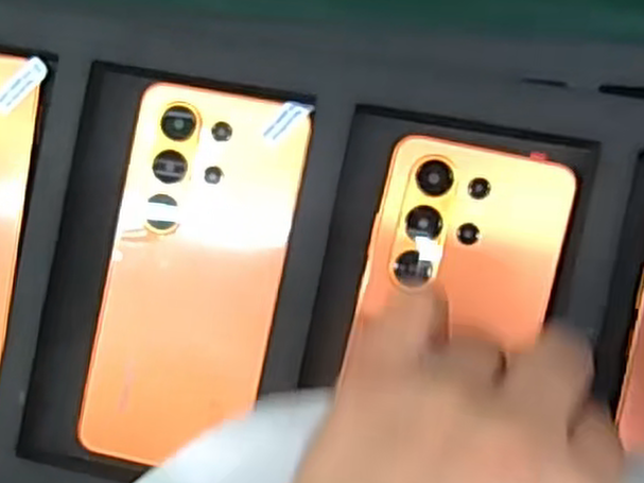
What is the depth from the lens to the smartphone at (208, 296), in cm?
36.4
